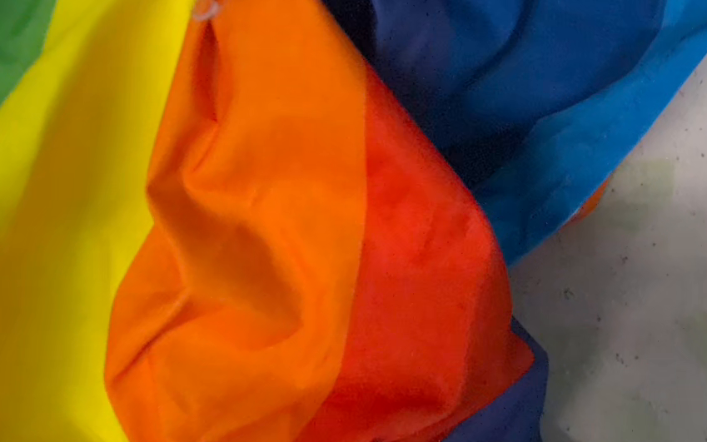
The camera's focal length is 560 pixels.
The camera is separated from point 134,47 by 6.9 inches.
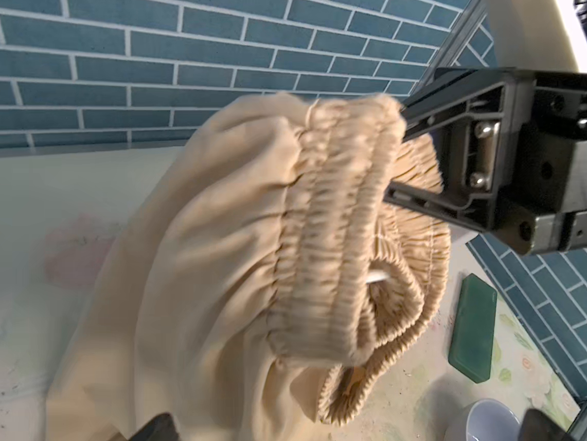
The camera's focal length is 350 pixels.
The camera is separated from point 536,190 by 5.0 inches.
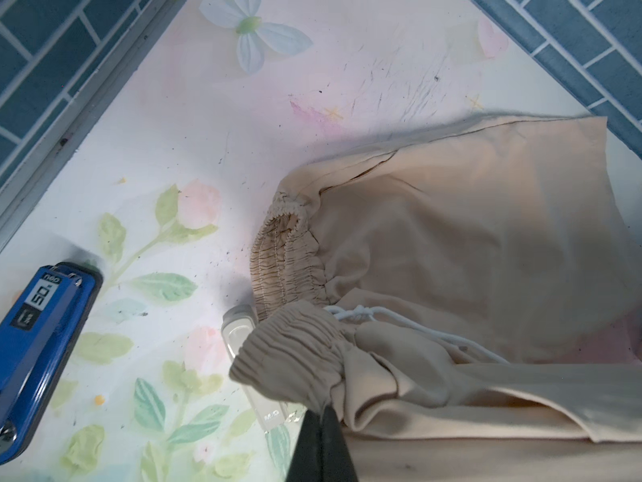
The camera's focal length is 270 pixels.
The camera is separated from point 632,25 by 13.6 inches.
